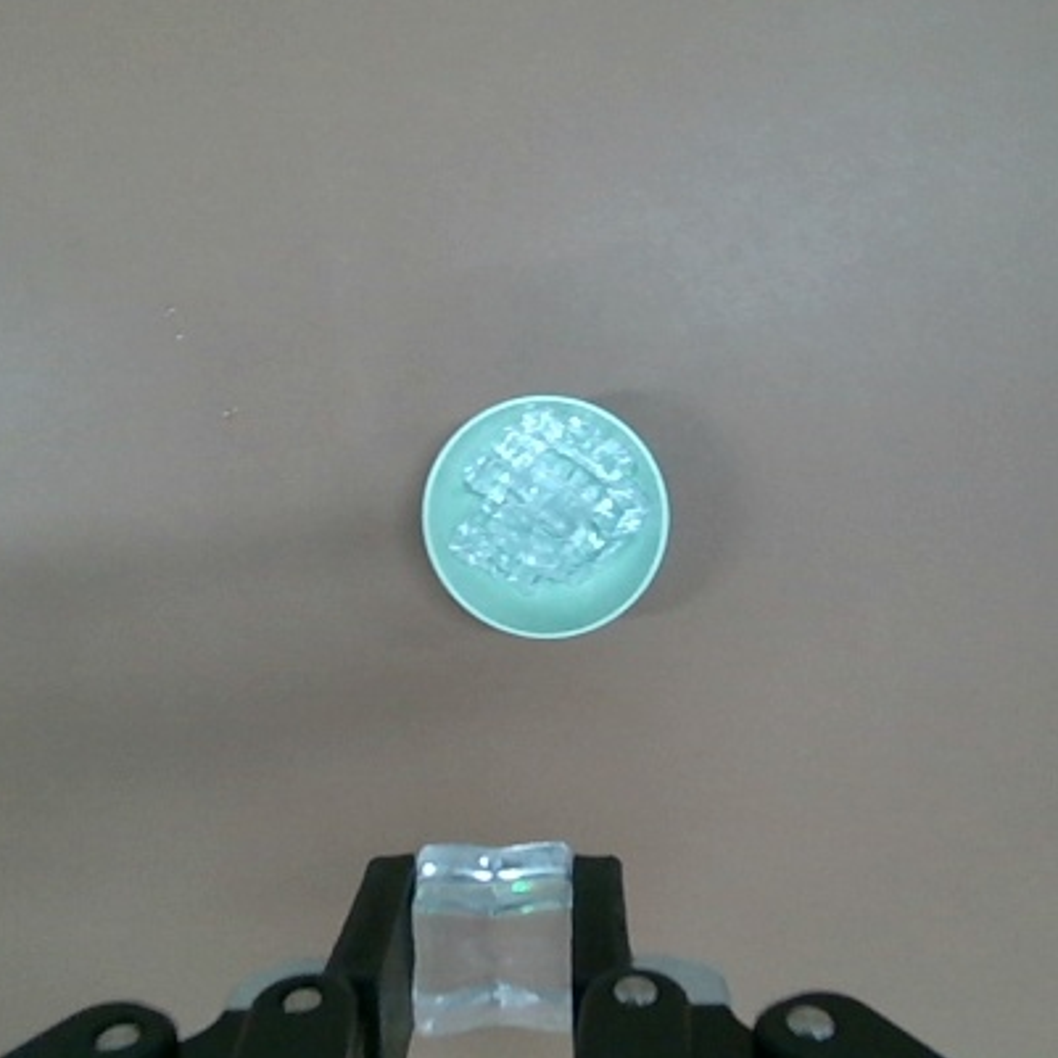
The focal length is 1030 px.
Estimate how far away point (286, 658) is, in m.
0.63
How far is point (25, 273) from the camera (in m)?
0.60
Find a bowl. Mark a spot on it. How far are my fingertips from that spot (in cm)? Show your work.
Where the fingertips would meet: at (492, 911), depth ≈ 16.4 cm
Bowl: at (547, 518), depth ≈ 58.1 cm
Ahead = object depth − fingertip depth = 58.1 − 16.4 = 41.7 cm
Right of the fingertips ≈ 0.4 cm
Down from the fingertips ≈ -7.2 cm
Total distance = √(ahead² + right² + down²) = √(41.7² + 0.4² + (-7.2)²) = 42.3 cm
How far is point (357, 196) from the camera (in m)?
0.58
